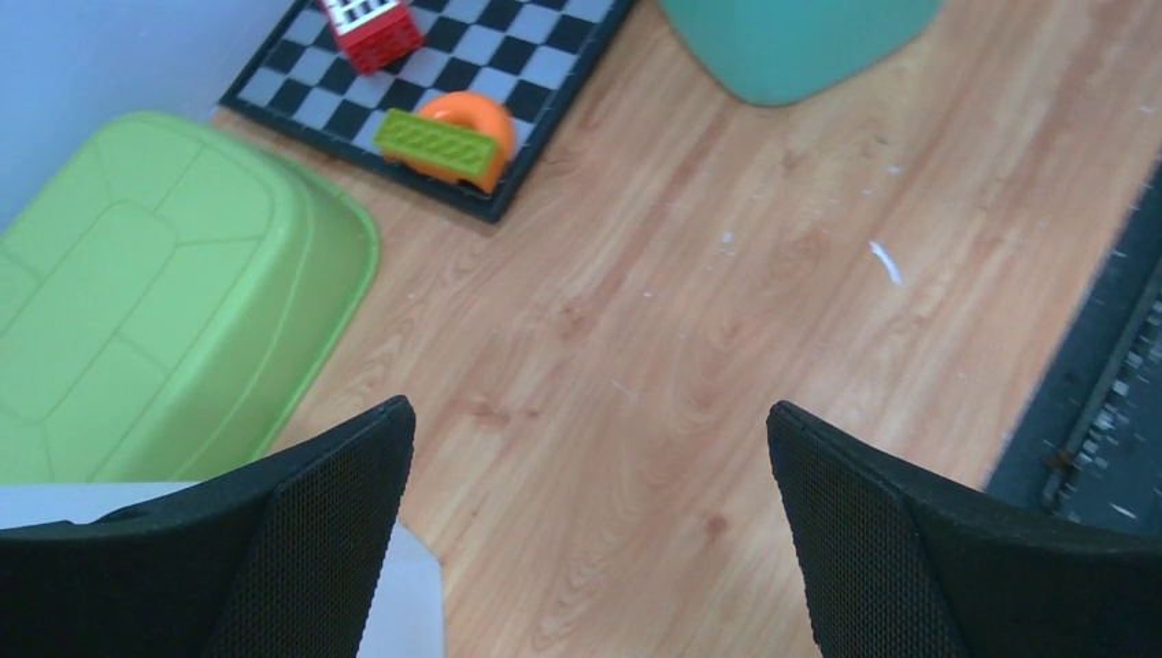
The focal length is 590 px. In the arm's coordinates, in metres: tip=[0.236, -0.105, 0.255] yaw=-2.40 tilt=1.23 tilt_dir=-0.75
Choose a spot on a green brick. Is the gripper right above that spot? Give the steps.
Green brick: pixel (413, 137)
Where the gripper would land: (674, 496)
Offset right in the picture ≈ -0.185 m
Offset up in the picture ≈ 0.256 m
Picture right, in the arm's axes = (cos(yaw), sin(yaw)) = (cos(-2.40), sin(-2.40)) = (-0.737, -0.675)
Picture up, in the arm's axes = (-sin(yaw), cos(yaw)) = (0.675, -0.737)
Move = offset right · picture right + offset up · picture up = -0.185 · (-0.737, -0.675) + 0.256 · (0.675, -0.737) = (0.309, -0.064) m
Goal = tip + move = (0.236, -0.105) + (0.309, -0.064) = (0.545, -0.169) m
Length of the move = √(0.309² + (-0.064)²) = 0.316 m
Lined up (within 0.02 m)? 0.316 ≥ 0.02, so no
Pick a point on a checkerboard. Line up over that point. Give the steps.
Checkerboard: pixel (510, 48)
Where the gripper would land: (674, 496)
Offset right in the picture ≈ -0.123 m
Offset up in the picture ≈ 0.357 m
Picture right, in the arm's axes = (cos(yaw), sin(yaw)) = (cos(-2.40), sin(-2.40)) = (-0.737, -0.675)
Picture up, in the arm's axes = (-sin(yaw), cos(yaw)) = (0.675, -0.737)
Move = offset right · picture right + offset up · picture up = -0.123 · (-0.737, -0.675) + 0.357 · (0.675, -0.737) = (0.332, -0.180) m
Goal = tip + move = (0.236, -0.105) + (0.332, -0.180) = (0.568, -0.285) m
Length of the move = √(0.332² + (-0.180)²) = 0.378 m
Lined up before moving (within 0.02 m)? 0.378 ≥ 0.02, so no
